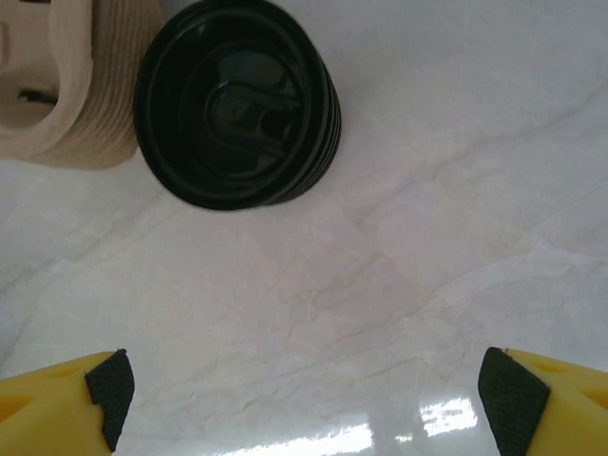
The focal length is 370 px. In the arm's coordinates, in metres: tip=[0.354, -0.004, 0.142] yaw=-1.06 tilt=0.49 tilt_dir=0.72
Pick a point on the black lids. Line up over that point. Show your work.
Black lids: pixel (238, 105)
Where the gripper would land: (328, 293)
Offset right in the image ≈ -0.038 m
Offset up in the image ≈ 0.094 m
Image right, in the arm's axes = (cos(yaw), sin(yaw)) = (cos(-1.06), sin(-1.06)) = (0.489, -0.872)
Image up, in the arm's axes = (-sin(yaw), cos(yaw)) = (0.872, 0.489)
Move = offset right × image right + offset up × image up = -0.038 × (0.489, -0.872) + 0.094 × (0.872, 0.489) = (0.063, 0.079) m
New position = tip + move = (0.354, -0.004) + (0.063, 0.079) = (0.417, 0.075) m
Distance to move = √(0.063² + 0.079²) = 0.101 m
Lined up before the move (within 0.02 m)? 0.101 ≥ 0.02, so no
